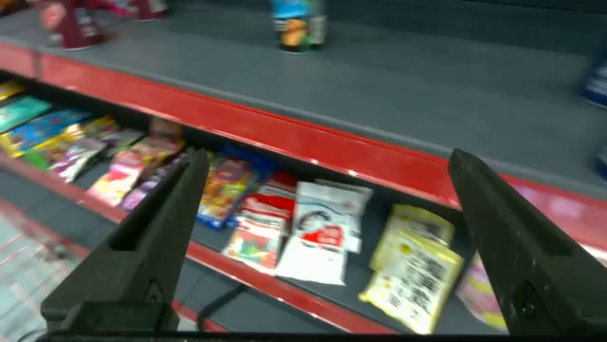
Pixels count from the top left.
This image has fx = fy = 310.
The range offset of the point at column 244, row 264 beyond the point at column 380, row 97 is 31.1cm.
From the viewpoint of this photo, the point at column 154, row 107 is 38.2cm away.
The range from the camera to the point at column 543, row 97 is 34.8cm.
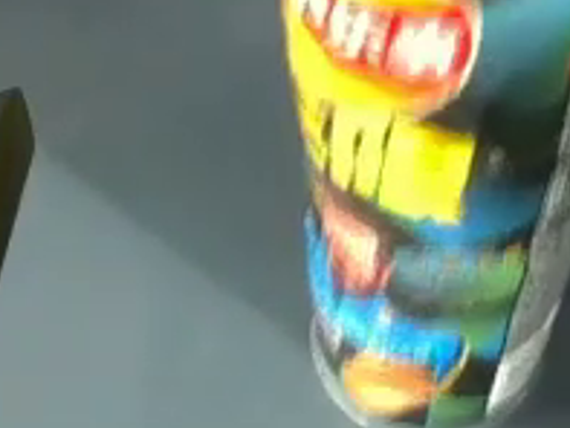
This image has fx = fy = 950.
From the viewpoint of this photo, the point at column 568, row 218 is 18.1cm away.
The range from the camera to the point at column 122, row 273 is 29.4cm.
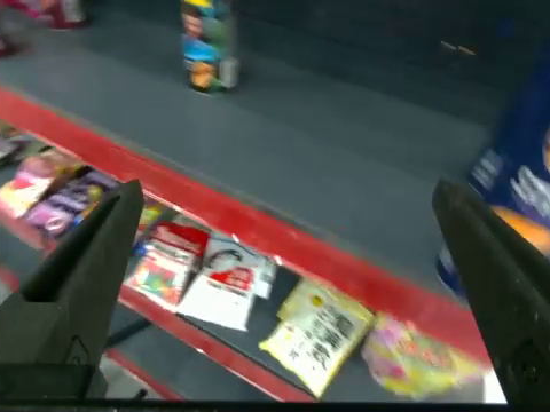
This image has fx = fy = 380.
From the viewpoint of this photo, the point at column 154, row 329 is 110.2cm away.
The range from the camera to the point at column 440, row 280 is 32.0cm.
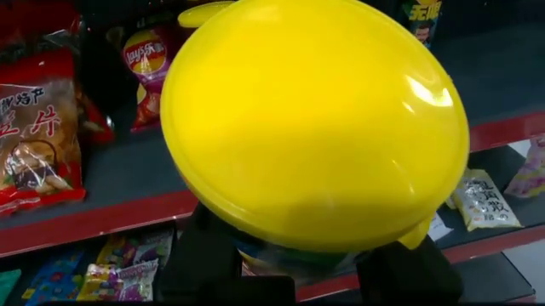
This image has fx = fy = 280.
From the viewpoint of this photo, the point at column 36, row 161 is 38.5cm away.
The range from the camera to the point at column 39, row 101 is 42.3cm.
